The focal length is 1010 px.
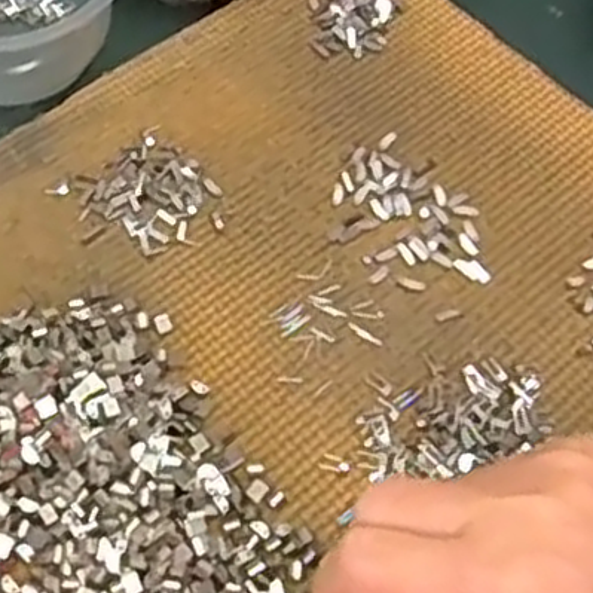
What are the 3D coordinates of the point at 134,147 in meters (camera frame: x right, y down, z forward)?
(-0.066, -0.061, 0.406)

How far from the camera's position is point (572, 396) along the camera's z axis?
1.234ft

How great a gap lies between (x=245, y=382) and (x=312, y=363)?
2.6 centimetres

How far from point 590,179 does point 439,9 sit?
107mm

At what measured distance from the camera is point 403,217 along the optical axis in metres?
0.404

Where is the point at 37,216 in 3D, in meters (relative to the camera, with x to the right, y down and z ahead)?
(-0.102, -0.031, 0.389)

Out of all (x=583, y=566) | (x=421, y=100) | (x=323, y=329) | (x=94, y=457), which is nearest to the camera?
(x=583, y=566)

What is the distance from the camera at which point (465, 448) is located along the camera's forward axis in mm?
357

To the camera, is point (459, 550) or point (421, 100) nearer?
point (459, 550)

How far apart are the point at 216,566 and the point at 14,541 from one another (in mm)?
64

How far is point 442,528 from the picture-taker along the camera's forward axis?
28.5cm

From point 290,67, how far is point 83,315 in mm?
152

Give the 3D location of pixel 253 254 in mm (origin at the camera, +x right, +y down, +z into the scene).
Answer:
(-17, -16, 391)

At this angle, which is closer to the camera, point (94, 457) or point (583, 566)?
point (583, 566)

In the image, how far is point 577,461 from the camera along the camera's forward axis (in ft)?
0.968

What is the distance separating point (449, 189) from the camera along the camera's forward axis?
41.4 centimetres

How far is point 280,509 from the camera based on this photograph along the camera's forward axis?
341 mm

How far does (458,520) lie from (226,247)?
149 millimetres

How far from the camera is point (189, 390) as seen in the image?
35.6cm

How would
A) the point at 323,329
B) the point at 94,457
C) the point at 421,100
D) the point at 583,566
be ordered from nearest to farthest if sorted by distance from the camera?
the point at 583,566
the point at 94,457
the point at 323,329
the point at 421,100

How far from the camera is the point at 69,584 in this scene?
318 millimetres

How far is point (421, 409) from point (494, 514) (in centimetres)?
8.4
